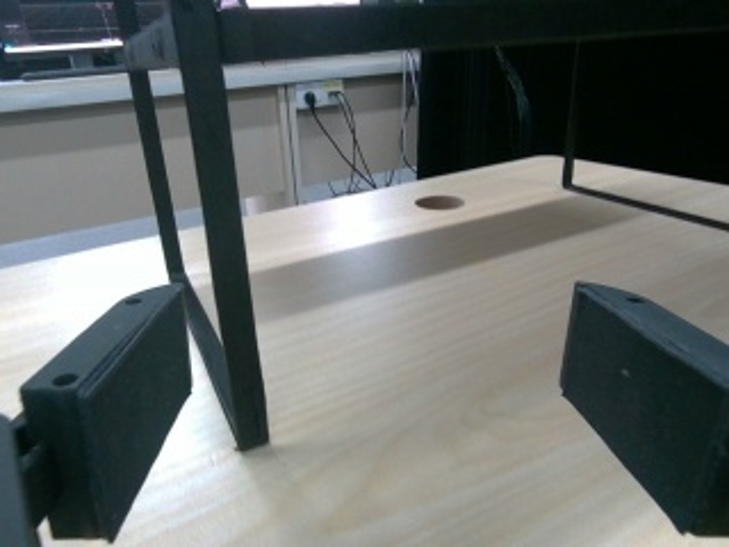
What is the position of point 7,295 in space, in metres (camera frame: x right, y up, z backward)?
(-0.315, -0.019, -0.417)

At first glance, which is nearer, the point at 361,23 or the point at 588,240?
the point at 361,23

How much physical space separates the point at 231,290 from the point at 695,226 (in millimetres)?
495

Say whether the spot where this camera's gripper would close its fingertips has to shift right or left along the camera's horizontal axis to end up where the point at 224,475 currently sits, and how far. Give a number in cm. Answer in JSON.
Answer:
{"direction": "left", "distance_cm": 6.9}

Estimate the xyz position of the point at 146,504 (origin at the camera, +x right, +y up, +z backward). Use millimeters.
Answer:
(-96, -102, -211)

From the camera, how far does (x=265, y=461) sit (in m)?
0.236

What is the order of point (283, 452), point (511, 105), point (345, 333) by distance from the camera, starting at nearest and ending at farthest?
point (283, 452)
point (345, 333)
point (511, 105)

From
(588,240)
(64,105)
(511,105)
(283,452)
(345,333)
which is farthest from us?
(511,105)

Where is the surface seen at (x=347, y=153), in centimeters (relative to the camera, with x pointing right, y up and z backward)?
(-5.8, 38.8, -160.9)

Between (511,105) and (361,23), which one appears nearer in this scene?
(361,23)

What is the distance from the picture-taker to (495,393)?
28.1cm

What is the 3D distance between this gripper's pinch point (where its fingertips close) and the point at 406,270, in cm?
32.6

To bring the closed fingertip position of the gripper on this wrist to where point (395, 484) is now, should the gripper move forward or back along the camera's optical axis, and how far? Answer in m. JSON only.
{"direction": "forward", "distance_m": 0.109}

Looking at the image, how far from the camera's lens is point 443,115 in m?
1.631

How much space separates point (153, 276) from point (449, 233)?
0.293m

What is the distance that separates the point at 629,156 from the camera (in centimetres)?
105.1

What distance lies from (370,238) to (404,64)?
1274 millimetres

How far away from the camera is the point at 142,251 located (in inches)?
19.60

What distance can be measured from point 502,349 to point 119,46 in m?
1.623

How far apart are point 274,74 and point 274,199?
367 millimetres

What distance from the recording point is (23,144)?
1.163 m

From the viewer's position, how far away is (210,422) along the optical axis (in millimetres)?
261

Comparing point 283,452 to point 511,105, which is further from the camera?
point 511,105

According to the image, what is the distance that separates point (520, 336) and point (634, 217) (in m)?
0.300

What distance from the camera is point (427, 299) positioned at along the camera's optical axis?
1.269 feet

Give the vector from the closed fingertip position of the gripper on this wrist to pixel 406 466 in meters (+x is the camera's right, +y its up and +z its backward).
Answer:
(0.016, -0.082, -0.119)

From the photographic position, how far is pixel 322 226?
54.5 cm
